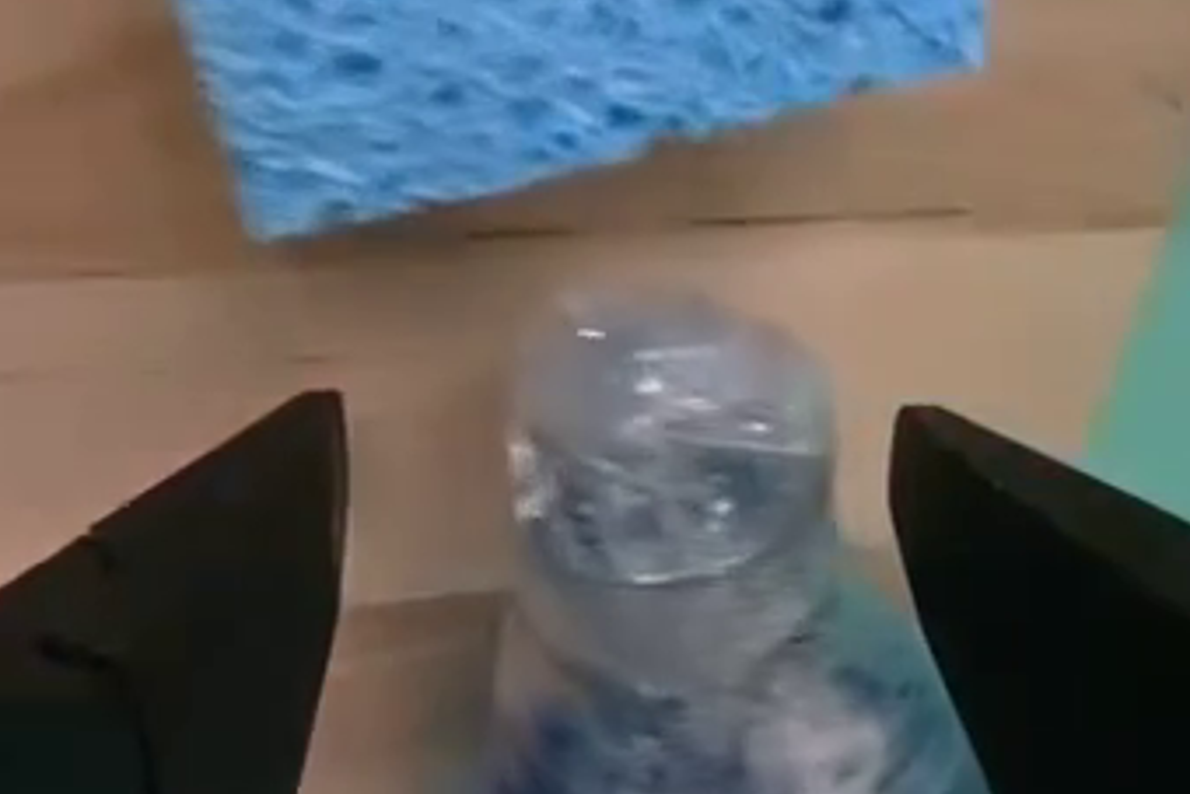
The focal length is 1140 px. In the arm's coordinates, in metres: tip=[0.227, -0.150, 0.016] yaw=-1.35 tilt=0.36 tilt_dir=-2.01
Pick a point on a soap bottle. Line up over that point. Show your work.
Soap bottle: at (670, 529)
Going straight down, the gripper lands at: (636, 449)
Offset right in the picture ~ 0.000 m
Offset up in the picture ~ -0.003 m
Picture right, in the arm's axes = (cos(yaw), sin(yaw)) = (cos(-1.35), sin(-1.35)) = (0.219, -0.976)
Picture up, in the arm's axes = (-sin(yaw), cos(yaw)) = (0.976, 0.219)
Move = offset right * picture right + offset up * picture up = 0.000 * (0.219, -0.976) + (-0.003) * (0.976, 0.219) = (-0.003, -0.001) m
Target = tip + move = (0.227, -0.150) + (-0.003, -0.001) = (0.224, -0.151) m
Distance to move = sqrt((-0.003)**2 + (-0.001)**2) = 0.003 m
Lined up to begin with (within 0.02 m)? 0.003 < 0.02, so yes
